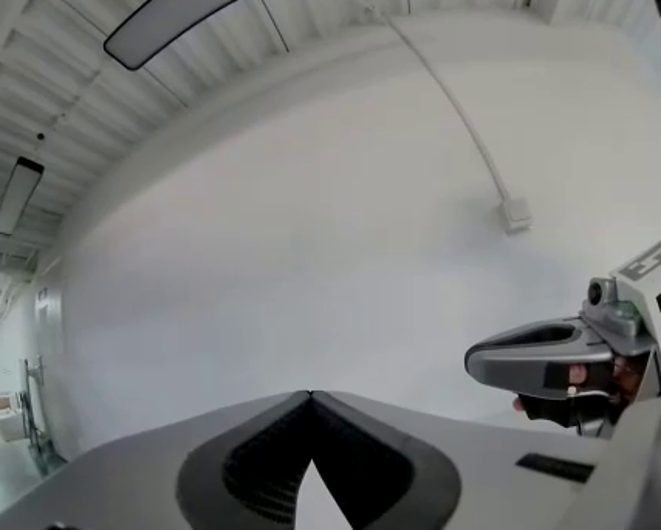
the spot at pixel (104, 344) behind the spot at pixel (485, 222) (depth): 33 cm
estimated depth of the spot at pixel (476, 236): 65 cm
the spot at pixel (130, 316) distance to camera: 94 cm
